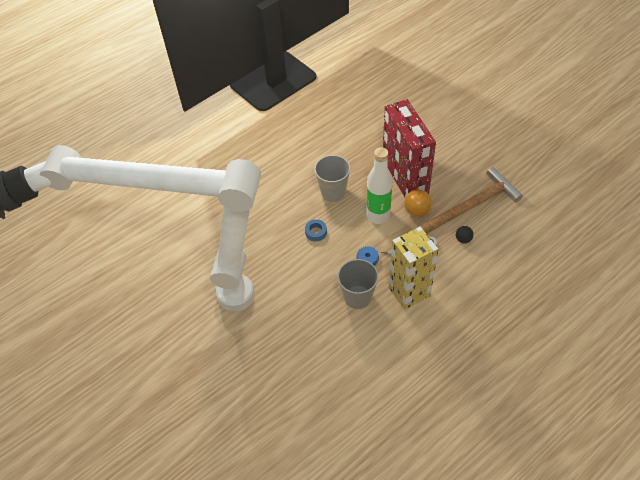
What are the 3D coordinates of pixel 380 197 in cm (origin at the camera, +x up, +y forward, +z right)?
(10.1, 164.7, 14.4)

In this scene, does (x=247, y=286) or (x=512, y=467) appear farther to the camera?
(x=247, y=286)

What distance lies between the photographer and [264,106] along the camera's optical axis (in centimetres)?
197.7

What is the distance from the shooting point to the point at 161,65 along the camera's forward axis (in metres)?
2.11

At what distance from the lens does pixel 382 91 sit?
200.7cm

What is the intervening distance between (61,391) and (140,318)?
23.0cm

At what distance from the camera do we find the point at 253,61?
1.94 meters

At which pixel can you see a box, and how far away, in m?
[412, 267], 1.451 m

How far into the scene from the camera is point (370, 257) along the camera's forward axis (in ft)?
5.43

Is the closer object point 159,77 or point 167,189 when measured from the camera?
point 167,189

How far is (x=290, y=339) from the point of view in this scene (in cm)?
155.9

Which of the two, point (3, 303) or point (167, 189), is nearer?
point (167, 189)

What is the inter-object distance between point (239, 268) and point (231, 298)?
0.11 metres

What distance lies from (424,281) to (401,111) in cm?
43.2

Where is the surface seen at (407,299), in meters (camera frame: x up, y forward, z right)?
(-0.133, 1.556, 0.196)

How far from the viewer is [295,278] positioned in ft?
5.42

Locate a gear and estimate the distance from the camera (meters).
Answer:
[368,254], 1.669 meters

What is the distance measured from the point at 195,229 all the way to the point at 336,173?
38.6cm

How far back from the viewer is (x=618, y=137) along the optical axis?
1.87m
